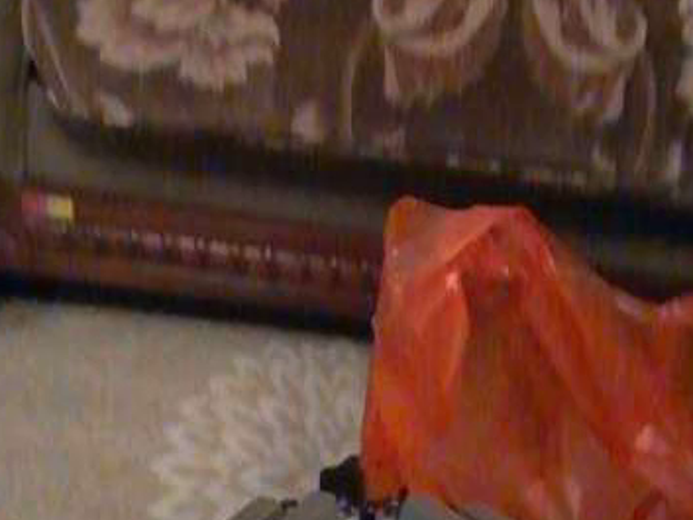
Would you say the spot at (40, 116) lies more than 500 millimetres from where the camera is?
Yes
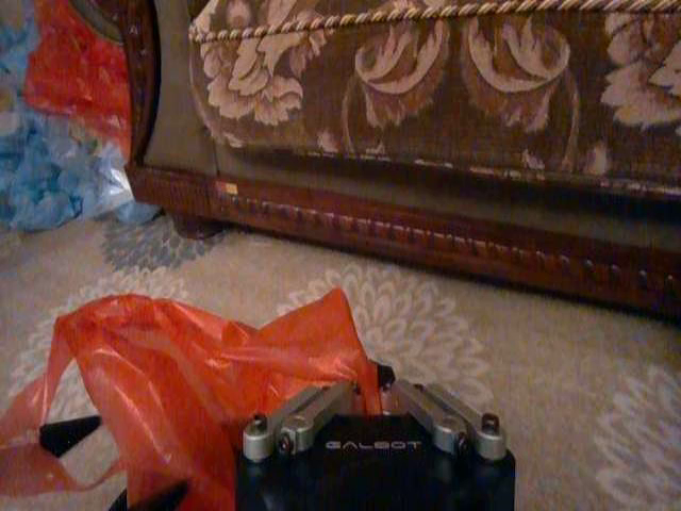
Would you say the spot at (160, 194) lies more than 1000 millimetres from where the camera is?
No
